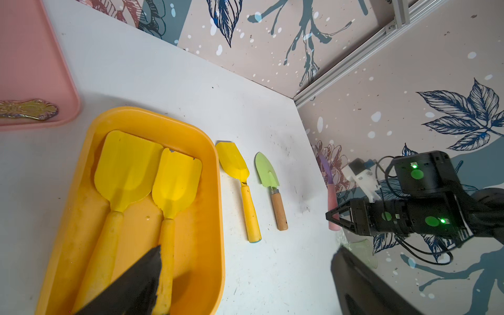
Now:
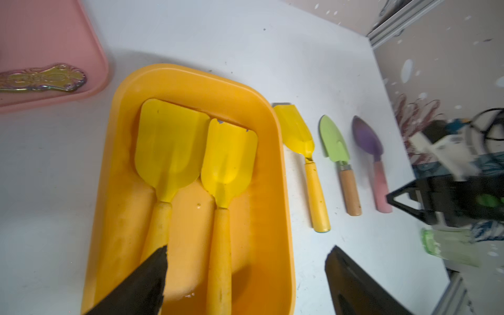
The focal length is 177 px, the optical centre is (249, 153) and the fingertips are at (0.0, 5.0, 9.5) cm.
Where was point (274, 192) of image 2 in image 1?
[211, 203]
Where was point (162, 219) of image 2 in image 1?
[114, 224]
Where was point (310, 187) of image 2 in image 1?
[245, 205]
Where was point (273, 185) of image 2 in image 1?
[211, 199]
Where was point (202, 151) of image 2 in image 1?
[154, 173]
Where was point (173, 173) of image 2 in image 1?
[127, 190]
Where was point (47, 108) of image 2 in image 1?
[18, 132]
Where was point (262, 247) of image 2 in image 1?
[201, 253]
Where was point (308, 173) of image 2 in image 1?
[243, 194]
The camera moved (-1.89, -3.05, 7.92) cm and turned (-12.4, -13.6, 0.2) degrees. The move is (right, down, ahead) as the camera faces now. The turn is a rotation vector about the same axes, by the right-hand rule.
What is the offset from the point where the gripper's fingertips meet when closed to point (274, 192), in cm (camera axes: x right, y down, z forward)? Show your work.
Match in image 1: (211, 203)
Lens distortion: small
Corrected for the turn = (211, 203) rotated by (12.4, 13.6, -0.2) degrees = (254, 163)
Parallax in y = 163 - 192 = -29 px
Pixels from centre = 163 - 153 = 10 px
Depth = (focal length * move down - pixels from centre * move ahead) / parallax = (177 * (-3.05) - 10 * 7.92) / (-29) = (-539.85 - 79.2) / (-29) = -619.05 / (-29) = 21.3 cm
Right of the camera ~ 3.0 cm
Down from the camera ~ 4.3 cm
From the fingertips = (right, down, depth) - fingertips = (3.0, 4.3, 21.3) - (0.0, 5.0, 9.5) = (3.0, -0.7, 11.8) cm
If I closed now, would that point be between the fingertips? no
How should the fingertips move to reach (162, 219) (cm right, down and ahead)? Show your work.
Match in image 1: (114, 224)
Lens distortion: small
Corrected for the turn = (114, 224) rotated by (12.4, 13.6, -0.2) degrees = (176, 177)
Parallax in y = 177 - 219 = -42 px
Pixels from centre = 177 - 153 = 24 px
Depth = (focal length * move down - pixels from centre * move ahead) / parallax = (177 * (-3.05) - 24 * 7.92) / (-42) = (-539.85 - 190.08) / (-42) = -729.93 / (-42) = 17.4 cm
Right of the camera ~ -8.5 cm
Down from the camera ~ 6.0 cm
From the fingertips = (right, down, depth) - fingertips = (-8.5, 6.0, 17.4) - (0.0, 5.0, 9.5) = (-8.5, 1.0, 7.9) cm
If I closed now, would that point be between the fingertips? no
